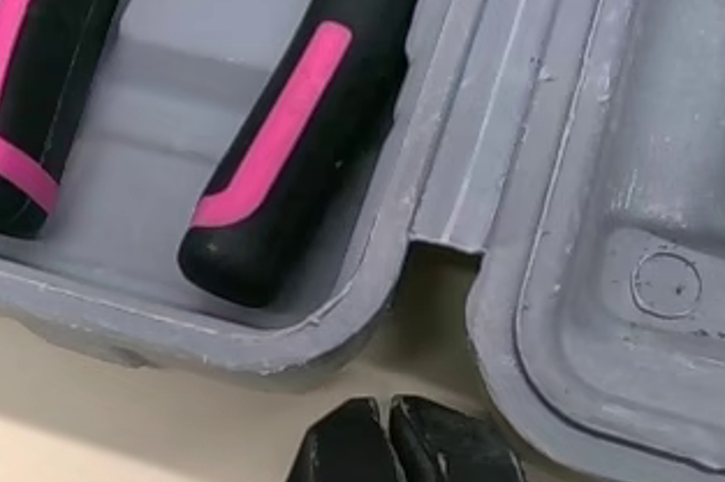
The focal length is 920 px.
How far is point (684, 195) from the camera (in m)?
0.106
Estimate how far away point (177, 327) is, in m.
0.091
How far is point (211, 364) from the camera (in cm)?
9.0
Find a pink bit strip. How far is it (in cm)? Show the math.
Pixel: (221, 209)
Opposite edges: (214, 228), (348, 29)
Size in pixels = sqrt((348 - 214)^2 + (228 - 29)^2) = 240 px
Physical size: about 2.7 cm
Depth = focal length * physical size / size in pixels = 920 * 2.7 / 240 = 10.3 cm
